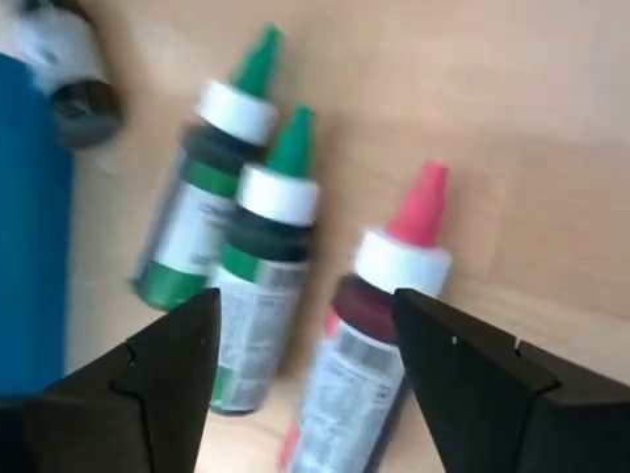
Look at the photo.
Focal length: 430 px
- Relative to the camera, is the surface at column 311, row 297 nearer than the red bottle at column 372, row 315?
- No.
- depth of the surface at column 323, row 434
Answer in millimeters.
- Approx. 144 mm.
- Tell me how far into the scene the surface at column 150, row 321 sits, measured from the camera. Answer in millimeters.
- Approx. 228 mm.
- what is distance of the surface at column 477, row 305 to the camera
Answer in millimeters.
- Approx. 149 mm.
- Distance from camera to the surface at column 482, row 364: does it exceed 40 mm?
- Yes.
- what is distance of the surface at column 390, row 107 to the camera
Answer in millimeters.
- Approx. 154 mm.
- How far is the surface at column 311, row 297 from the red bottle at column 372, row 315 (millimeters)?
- Approx. 50 mm.
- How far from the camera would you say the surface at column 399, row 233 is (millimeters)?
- Approx. 134 mm.
